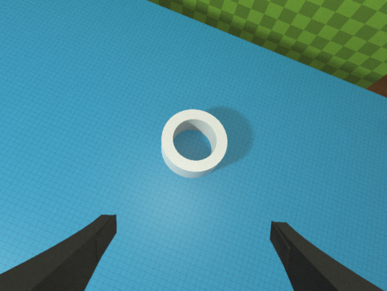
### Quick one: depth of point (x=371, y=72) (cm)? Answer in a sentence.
From the viewpoint of this photo, point (x=371, y=72) is 79.6 cm away.

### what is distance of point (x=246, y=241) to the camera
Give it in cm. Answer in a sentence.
In this image, the depth of point (x=246, y=241) is roughly 44.0 cm.

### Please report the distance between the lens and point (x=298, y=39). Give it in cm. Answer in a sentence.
The distance between the lens and point (x=298, y=39) is 78.8 cm.

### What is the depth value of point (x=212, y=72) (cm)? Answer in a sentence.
The camera's distance to point (x=212, y=72) comes out to 54.7 cm.

